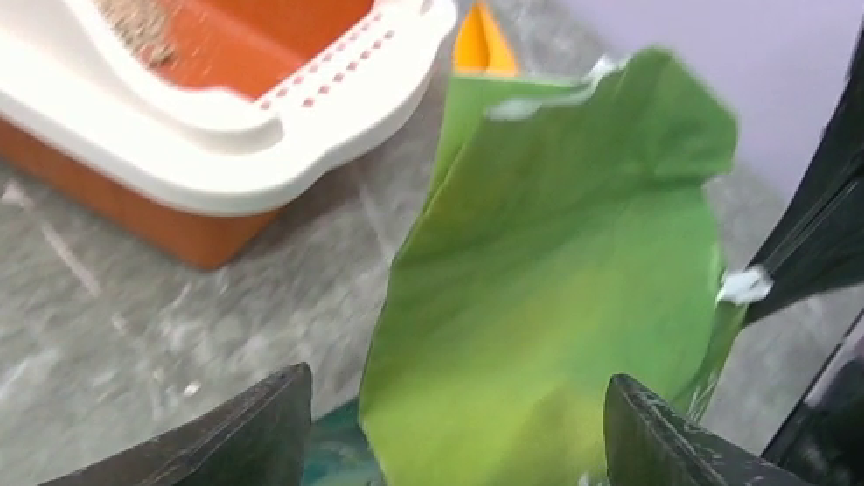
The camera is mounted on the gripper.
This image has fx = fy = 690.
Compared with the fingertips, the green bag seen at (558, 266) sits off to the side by 24 mm right.
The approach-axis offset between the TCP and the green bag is 33 mm.
